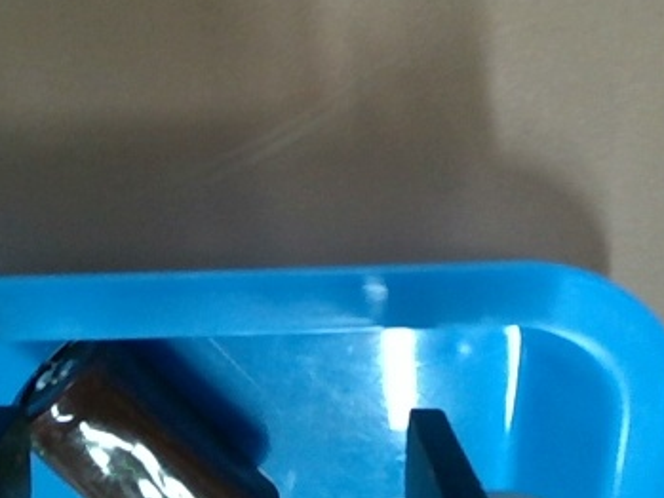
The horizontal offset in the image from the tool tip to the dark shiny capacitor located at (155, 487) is 13 millimeters to the left.
